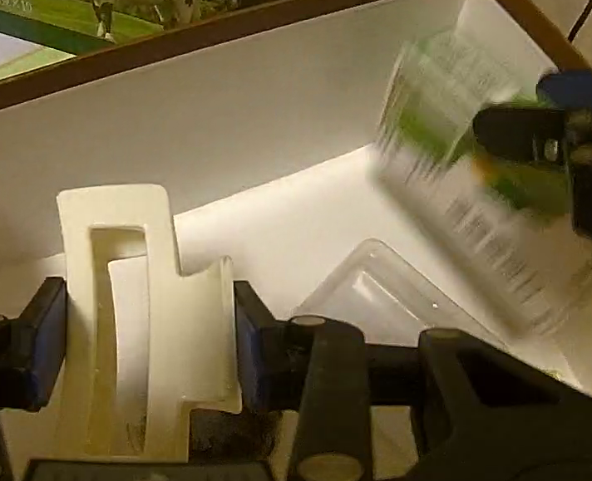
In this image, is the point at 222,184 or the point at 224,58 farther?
the point at 222,184

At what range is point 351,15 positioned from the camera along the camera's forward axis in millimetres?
226

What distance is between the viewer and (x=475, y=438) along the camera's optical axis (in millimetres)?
72

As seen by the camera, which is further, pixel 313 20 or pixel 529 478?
pixel 313 20

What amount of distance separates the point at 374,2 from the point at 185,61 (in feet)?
0.263

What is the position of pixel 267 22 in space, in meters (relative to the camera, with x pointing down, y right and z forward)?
(-0.075, -0.008, 0.207)

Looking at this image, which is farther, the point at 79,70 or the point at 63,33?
the point at 63,33

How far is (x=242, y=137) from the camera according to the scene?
0.844ft

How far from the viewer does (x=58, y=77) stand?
17.8 centimetres

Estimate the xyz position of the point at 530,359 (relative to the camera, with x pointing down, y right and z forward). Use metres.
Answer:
(0.059, 0.114, 0.282)

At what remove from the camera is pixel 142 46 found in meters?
0.187

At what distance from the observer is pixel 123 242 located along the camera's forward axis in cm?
15.9

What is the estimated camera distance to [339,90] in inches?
10.40

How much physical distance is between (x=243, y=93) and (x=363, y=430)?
178 mm

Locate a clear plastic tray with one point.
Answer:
[373, 296]

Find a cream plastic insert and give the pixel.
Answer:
(141, 321)

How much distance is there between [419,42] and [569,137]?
124mm

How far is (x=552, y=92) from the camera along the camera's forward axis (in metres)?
0.196

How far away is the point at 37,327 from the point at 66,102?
103 mm
